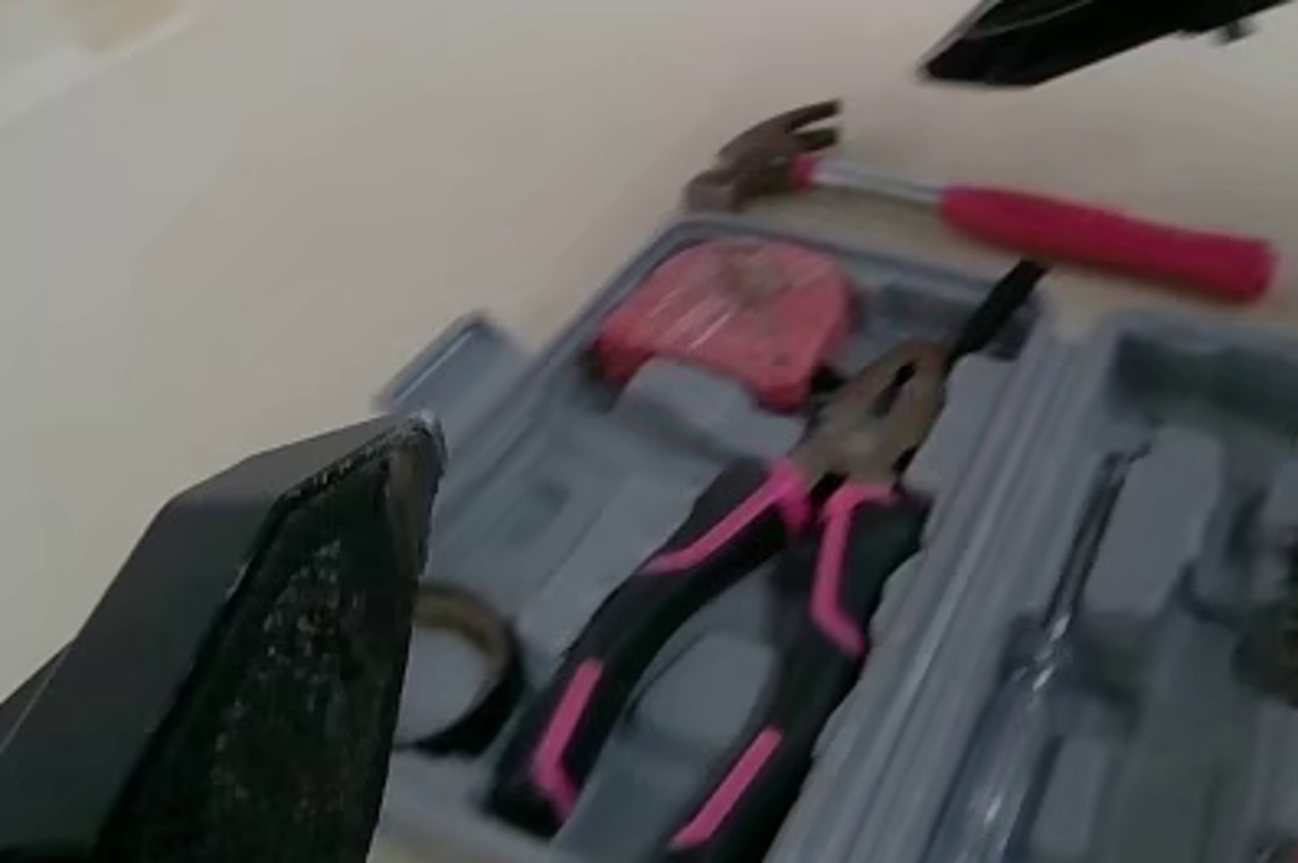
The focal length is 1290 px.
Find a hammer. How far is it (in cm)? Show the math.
Pixel: (776, 158)
Endpoints: (725, 148), (1266, 242)
Span in the image = sqrt((1266 - 725)^2 + (242 - 148)^2) = 549 px
Physical span: about 17.0 cm
Depth = focal length * physical span / span in the image = 1290 * 17.0 / 549 = 39.9 cm
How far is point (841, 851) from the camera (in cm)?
21.2
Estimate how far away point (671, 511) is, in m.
0.288
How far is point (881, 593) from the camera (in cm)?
26.3
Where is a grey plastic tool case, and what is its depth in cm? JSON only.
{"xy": [1185, 773], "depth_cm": 23.5}
